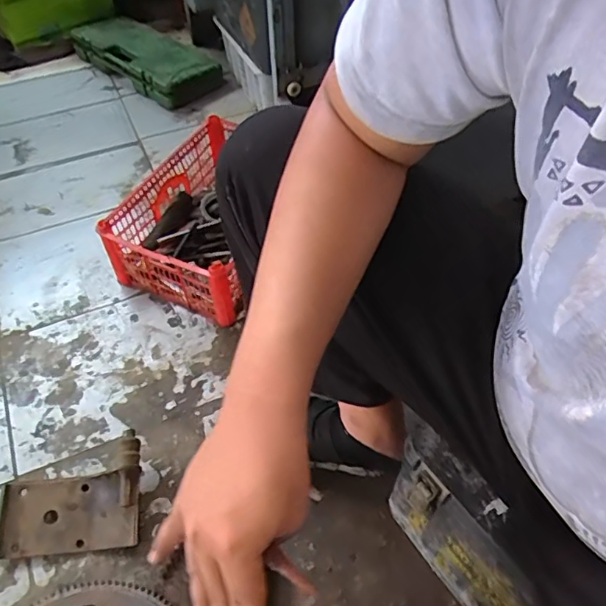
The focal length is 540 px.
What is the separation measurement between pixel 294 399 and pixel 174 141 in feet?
3.662

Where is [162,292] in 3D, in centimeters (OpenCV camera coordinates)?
(-26.5, -1.9, 101.6)

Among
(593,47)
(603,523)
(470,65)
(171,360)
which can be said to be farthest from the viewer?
(171,360)

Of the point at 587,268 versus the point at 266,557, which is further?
the point at 266,557

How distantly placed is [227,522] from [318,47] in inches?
33.27

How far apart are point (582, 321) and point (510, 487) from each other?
28.1cm

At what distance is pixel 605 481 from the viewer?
33.6 cm

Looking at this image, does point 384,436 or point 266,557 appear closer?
point 266,557

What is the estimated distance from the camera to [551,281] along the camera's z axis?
0.288 metres

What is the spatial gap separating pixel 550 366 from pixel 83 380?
777mm

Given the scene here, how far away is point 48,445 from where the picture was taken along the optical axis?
833mm

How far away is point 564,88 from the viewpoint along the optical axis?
23.2 centimetres

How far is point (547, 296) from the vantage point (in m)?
0.301

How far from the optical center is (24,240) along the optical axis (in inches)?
43.92

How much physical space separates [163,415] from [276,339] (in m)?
0.581

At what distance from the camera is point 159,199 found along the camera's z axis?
106.2 cm

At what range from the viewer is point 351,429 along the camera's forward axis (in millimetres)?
717

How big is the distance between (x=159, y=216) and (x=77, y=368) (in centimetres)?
34.4

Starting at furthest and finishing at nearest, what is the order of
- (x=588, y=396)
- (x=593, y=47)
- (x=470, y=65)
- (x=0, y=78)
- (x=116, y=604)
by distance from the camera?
(x=0, y=78)
(x=116, y=604)
(x=588, y=396)
(x=470, y=65)
(x=593, y=47)

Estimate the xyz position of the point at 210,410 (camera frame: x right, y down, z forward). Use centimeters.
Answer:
(-15.4, 18.0, 88.4)

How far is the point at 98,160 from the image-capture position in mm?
1245

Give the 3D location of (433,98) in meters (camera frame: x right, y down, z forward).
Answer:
(0.074, -0.115, 0.311)
